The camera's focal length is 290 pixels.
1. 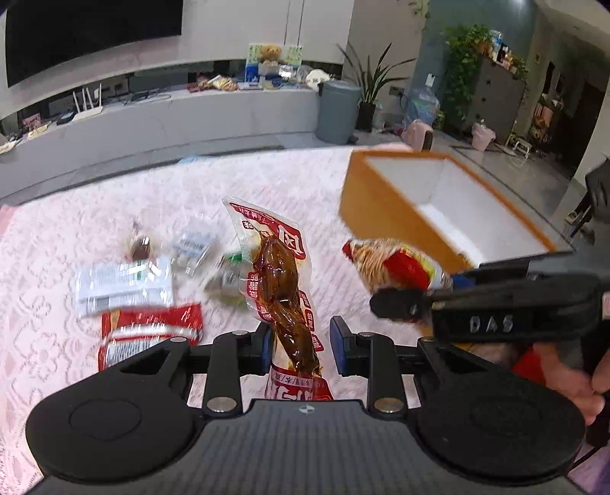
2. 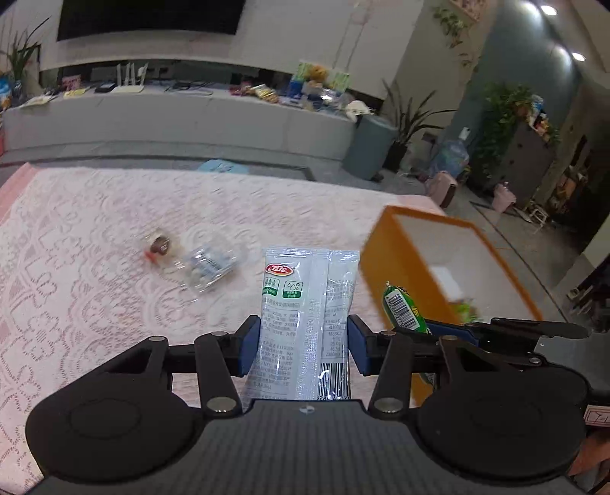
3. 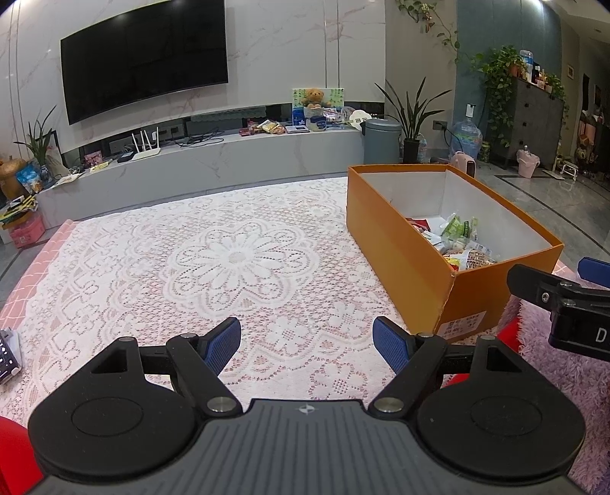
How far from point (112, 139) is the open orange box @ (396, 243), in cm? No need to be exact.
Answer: 212 centimeters.
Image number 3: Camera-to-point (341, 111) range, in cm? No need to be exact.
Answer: 185 centimeters.
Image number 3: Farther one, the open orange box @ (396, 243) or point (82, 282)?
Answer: Point (82, 282).
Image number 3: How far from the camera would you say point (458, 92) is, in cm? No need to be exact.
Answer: 198 centimeters.
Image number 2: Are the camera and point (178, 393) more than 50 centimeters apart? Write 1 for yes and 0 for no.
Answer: 0
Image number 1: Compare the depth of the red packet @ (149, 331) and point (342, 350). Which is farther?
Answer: The red packet @ (149, 331).
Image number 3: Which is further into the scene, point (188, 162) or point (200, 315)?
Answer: Point (188, 162).
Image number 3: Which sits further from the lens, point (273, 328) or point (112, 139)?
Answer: Point (112, 139).
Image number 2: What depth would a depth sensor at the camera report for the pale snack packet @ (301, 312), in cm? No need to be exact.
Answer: 15 centimeters.
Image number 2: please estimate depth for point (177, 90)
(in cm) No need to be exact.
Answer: 135 centimeters.
